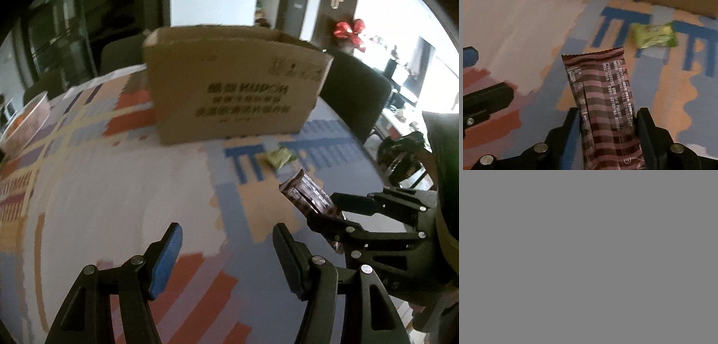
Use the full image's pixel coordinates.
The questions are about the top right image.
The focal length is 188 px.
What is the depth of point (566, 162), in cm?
7.6
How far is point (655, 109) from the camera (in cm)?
16.0
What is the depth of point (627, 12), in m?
0.223
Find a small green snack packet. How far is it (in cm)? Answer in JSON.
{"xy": [654, 34], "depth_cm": 18.4}
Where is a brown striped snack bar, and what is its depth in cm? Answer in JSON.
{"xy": [605, 111], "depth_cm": 11.5}
